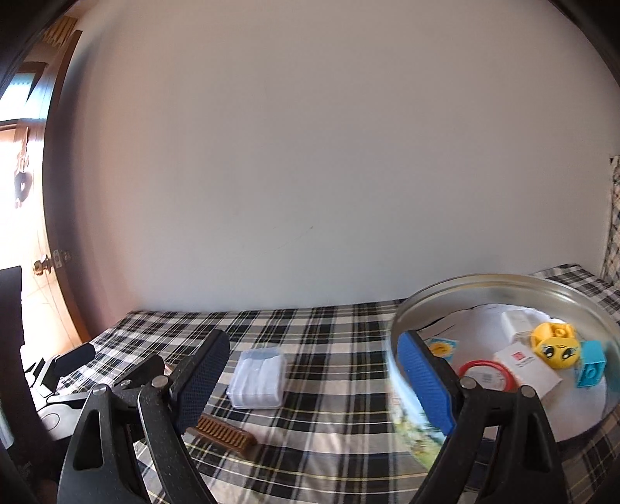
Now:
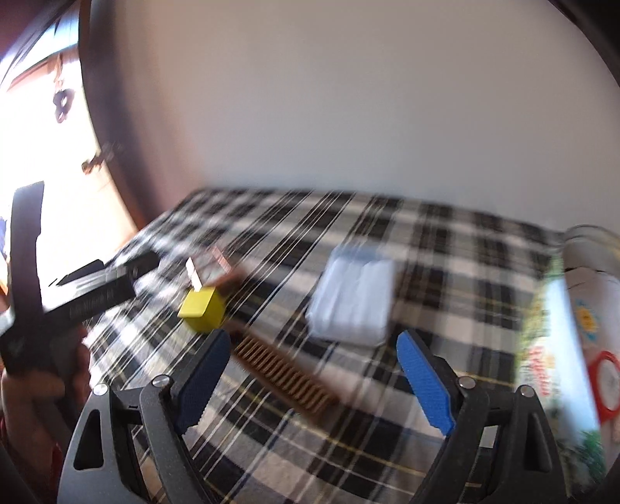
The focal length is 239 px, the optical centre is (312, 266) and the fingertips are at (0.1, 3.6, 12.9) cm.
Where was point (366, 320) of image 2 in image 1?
[266, 392]
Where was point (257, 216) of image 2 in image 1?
[188, 333]
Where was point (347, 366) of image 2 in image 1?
[259, 422]
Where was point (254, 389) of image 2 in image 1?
[200, 445]
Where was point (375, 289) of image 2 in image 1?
[271, 372]
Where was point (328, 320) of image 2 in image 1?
[241, 395]
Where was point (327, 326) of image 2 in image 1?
[241, 399]
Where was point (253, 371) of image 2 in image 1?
[199, 431]
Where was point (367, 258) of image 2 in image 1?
[267, 355]
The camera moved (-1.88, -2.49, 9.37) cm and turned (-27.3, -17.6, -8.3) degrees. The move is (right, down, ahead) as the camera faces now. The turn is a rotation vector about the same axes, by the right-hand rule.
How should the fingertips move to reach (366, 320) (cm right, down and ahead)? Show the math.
Same point in image 1: (266, 392)
Lens distortion: too large to triangulate
Depth by eye ≈ 14.6 cm
Right of the camera ≈ 3.5 cm
Down from the camera ≈ 3.4 cm
Offset = (right, down, depth) − fingertips = (3.5, 3.4, 14.6) − (0.1, 3.6, 12.9) = (3.4, -0.2, 1.7) cm
Would the fingertips close on that exact spot? no
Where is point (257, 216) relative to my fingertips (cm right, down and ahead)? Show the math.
Same point in image 1: (188, 333)
Lens distortion: too large to triangulate
Depth by eye ≈ 32.7 cm
Right of the camera ≈ -7.7 cm
Down from the camera ≈ -7.2 cm
Offset = (right, down, depth) − fingertips = (-7.7, -7.2, 32.7) − (0.1, 3.6, 12.9) = (-7.8, -10.8, 19.8) cm
Would the fingertips close on that exact spot? no
